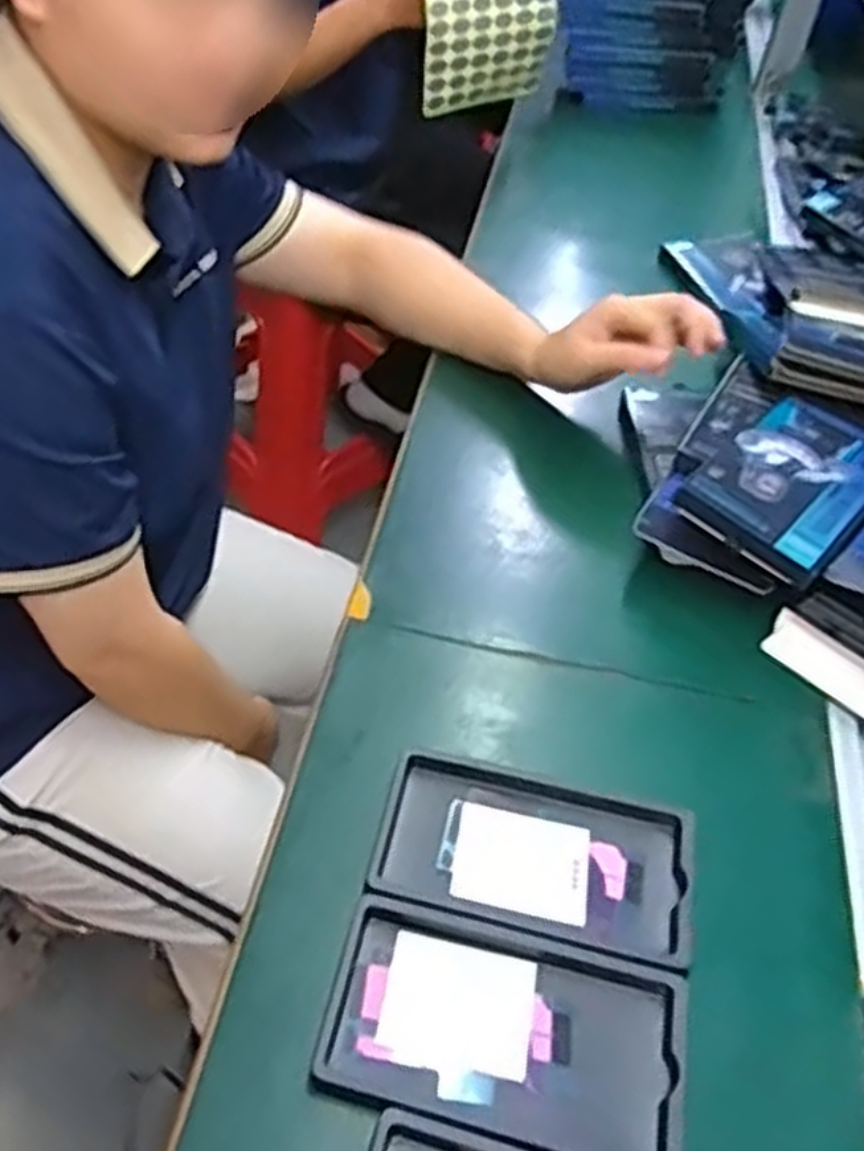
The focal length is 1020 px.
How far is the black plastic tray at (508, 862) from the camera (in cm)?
53.8
